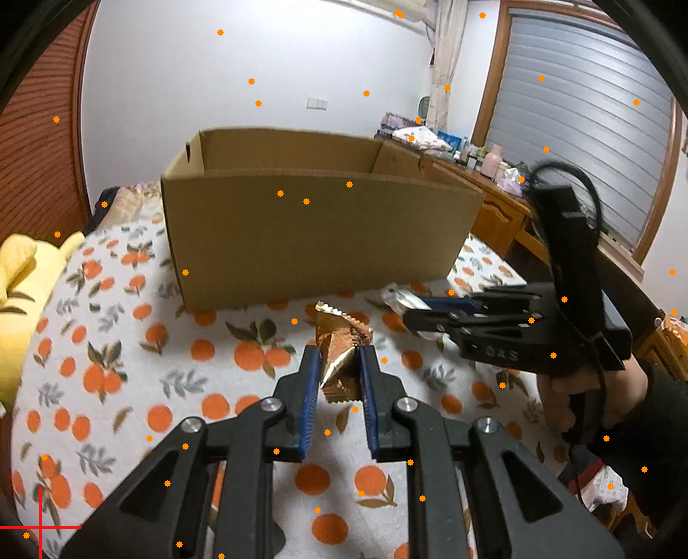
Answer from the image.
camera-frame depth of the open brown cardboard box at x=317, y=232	0.20 meters
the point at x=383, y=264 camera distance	0.26 meters
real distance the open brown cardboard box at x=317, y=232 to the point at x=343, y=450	0.16 meters
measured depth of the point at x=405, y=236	0.25 meters
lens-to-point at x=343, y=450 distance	0.15 meters
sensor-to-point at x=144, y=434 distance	0.12 meters
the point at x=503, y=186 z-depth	1.26 meters
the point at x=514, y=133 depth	1.37 meters
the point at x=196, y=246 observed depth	0.17 meters
